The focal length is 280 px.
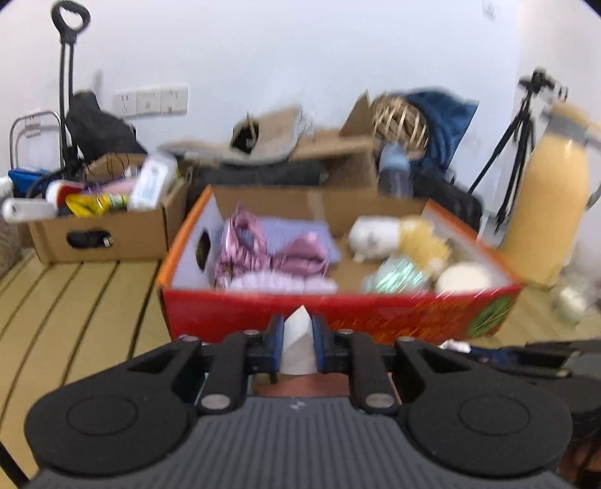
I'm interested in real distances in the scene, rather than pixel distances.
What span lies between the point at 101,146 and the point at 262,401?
2.350ft

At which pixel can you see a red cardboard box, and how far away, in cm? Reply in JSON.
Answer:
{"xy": [263, 312], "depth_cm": 17.6}

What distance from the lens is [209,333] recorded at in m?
0.182

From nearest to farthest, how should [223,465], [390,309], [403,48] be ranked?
[223,465] < [390,309] < [403,48]

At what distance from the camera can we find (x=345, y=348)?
0.103 m

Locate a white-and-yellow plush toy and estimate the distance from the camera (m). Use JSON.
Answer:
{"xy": [398, 233], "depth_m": 0.341}

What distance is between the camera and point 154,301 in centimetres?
25.3

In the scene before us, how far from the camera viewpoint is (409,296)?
0.613 feet

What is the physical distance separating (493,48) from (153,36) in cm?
134.2

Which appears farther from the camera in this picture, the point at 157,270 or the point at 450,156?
the point at 450,156

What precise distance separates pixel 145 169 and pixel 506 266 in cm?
42.9

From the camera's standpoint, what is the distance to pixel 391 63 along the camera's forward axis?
76.8cm

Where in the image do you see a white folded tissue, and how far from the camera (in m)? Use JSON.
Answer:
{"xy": [299, 339], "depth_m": 0.137}

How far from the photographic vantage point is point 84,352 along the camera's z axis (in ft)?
0.588

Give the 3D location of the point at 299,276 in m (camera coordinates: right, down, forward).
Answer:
(0.000, 0.022, 0.242)

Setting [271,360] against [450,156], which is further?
[450,156]

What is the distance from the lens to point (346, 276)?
1.056 ft

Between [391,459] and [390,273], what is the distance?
0.691ft

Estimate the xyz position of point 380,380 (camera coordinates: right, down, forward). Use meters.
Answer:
(0.021, 0.034, 0.066)

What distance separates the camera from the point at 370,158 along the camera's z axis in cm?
53.8

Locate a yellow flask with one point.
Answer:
[548,211]
